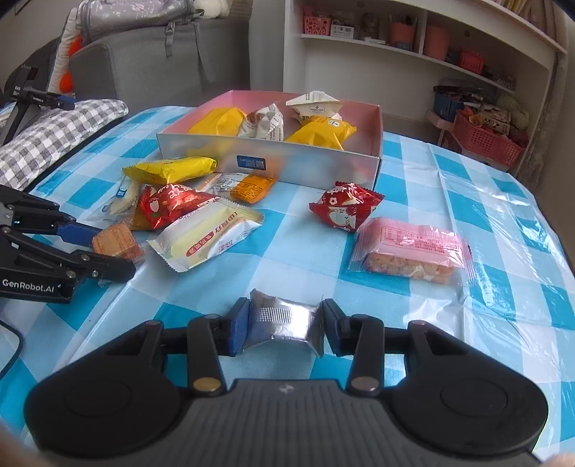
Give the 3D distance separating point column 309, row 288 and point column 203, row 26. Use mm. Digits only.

871

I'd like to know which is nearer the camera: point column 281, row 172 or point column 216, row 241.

point column 216, row 241

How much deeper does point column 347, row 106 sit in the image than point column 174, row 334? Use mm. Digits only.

277

